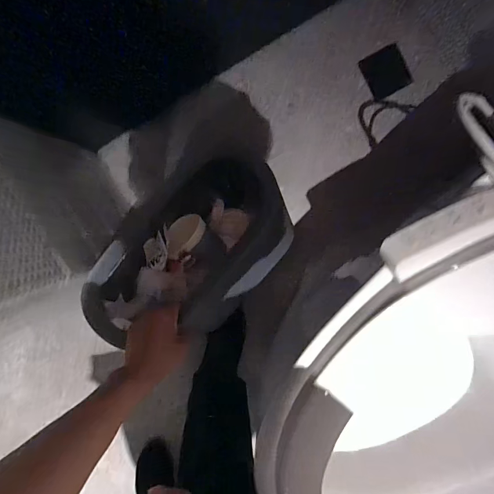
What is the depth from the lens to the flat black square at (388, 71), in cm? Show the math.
Opposite edges: (373, 52), (394, 93)
Physical size across the line of sight ~ 10.8 cm
Size in pixels = sqrt((394 - 373)**2 + (93 - 52)**2) = 46 px
Focal length ~ 340 px
Depth = focal length * physical size / size in pixels = 340 * 10.8 / 46 = 79.8 cm
